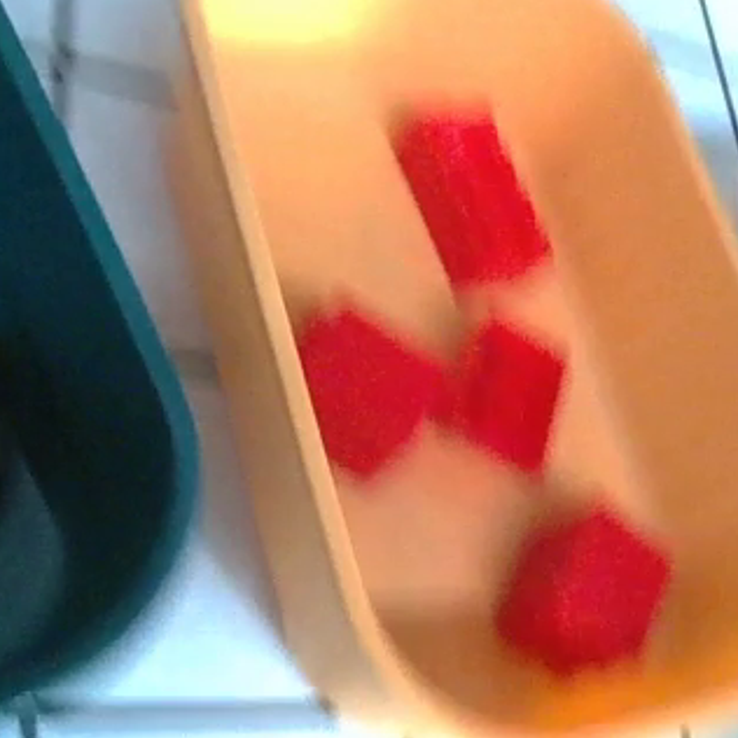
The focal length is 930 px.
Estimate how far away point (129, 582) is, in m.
0.179
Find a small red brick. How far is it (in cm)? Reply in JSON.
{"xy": [585, 594], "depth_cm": 25.4}
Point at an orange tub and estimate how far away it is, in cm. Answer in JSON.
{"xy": [318, 38], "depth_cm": 29.7}
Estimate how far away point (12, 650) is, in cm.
21.5
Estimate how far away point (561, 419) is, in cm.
31.3
